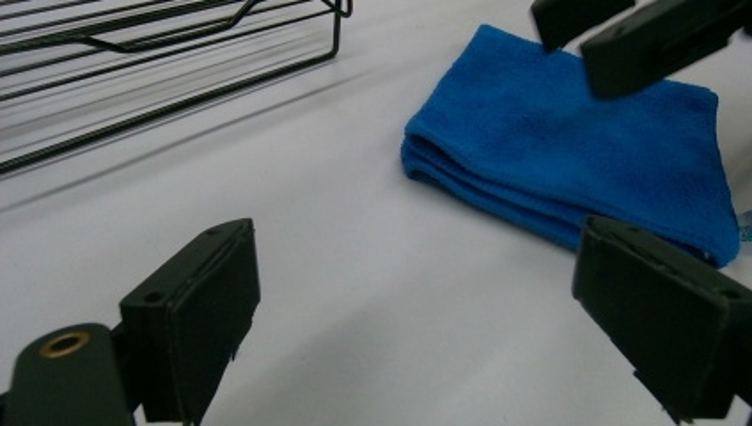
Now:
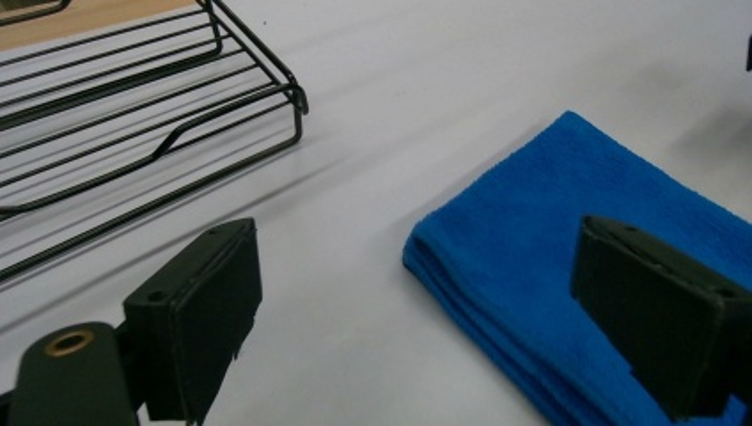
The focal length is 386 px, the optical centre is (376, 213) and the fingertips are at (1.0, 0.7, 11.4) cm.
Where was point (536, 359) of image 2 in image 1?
[550, 201]
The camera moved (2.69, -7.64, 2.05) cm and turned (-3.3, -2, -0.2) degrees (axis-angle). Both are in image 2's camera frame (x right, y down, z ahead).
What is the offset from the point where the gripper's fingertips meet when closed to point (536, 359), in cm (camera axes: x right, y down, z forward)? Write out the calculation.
Match in image 1: (550, 201)
Lens distortion: small
With the camera's turn undone = (550, 201) rotated by (3.3, 2, 0.2) degrees = (567, 179)
Parallax in y = 179 − 359 = -180 px
Pixels from centre = 179 − 213 = -34 px
Depth = (focal length × move down − pixels from centre × move ahead) ÷ parallax = (386 × (-7.64) − (-34) × 2.05) ÷ (-180) = (-2949.04 − (-69.7)) ÷ (-180) = -2879.34 ÷ (-180) = 16.0 cm
Right of the camera = (x − centre x) × depth ÷ focal length = (536 − 376) × 16.0 ÷ 386 = 6.6 cm
Down from the camera = (y − centre y) × depth ÷ focal length = (359 − 213) × 16.0 ÷ 386 = 6.1 cm
From the fingertips = (right, down, depth) − fingertips = (6.6, 6.1, 16.0) − (1.0, 0.7, 11.4) = (5.6, 5.4, 4.6) cm
Between the fingers? no
